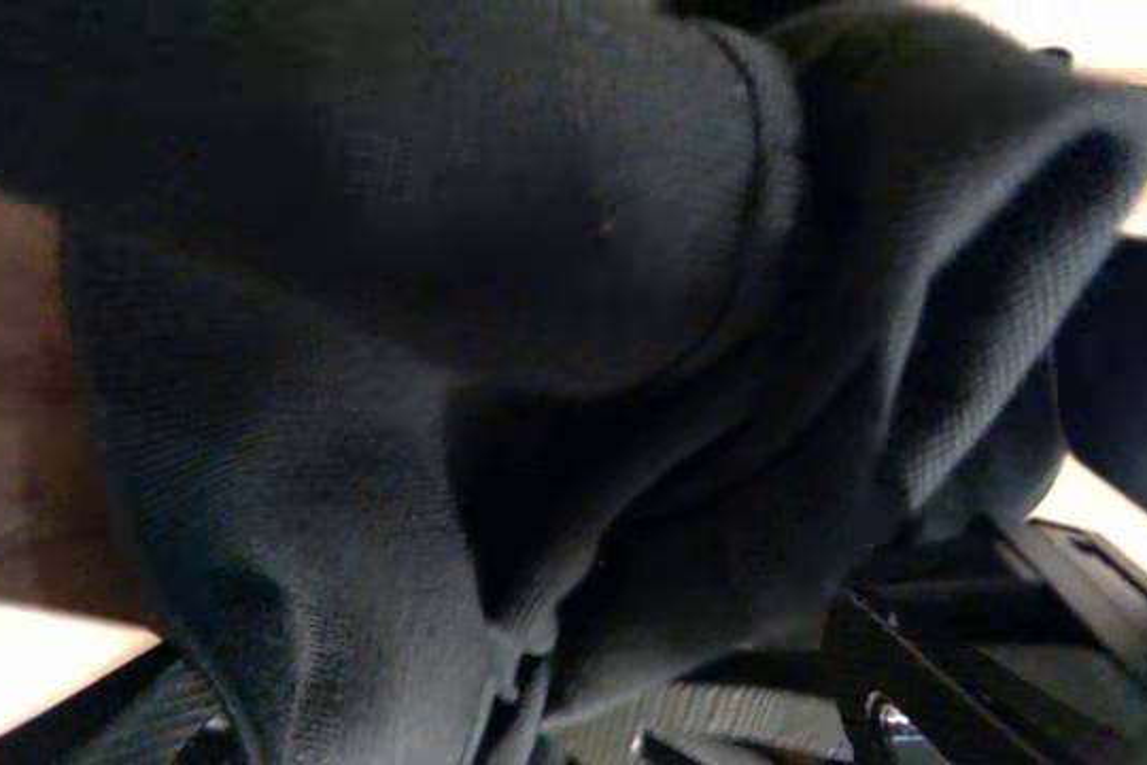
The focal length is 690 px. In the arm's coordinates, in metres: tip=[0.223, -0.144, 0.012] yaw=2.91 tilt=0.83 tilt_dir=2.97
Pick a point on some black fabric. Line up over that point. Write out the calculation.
Black fabric: at (504, 253)
Spot straight below the gripper: (505, 600)
Error right in the image ~ -0.003 m
Error up in the image ~ 0.052 m
Image right, in the arm's axes = (cos(yaw), sin(yaw)) = (cos(2.91), sin(2.91)) = (-0.973, 0.230)
Image up, in the arm's axes = (-sin(yaw), cos(yaw)) = (-0.230, -0.973)
Move = error right * image right + error up * image up = -0.003 * (-0.973, 0.230) + 0.052 * (-0.230, -0.973) = (-0.009, -0.051) m
Target = tip + move = (0.223, -0.144) + (-0.009, -0.051) = (0.214, -0.195) m
Distance to move = sqrt((-0.009)**2 + (-0.051)**2) = 0.052 m
Lined up before moving (within 0.02 m)? 0.052 >= 0.02, so no
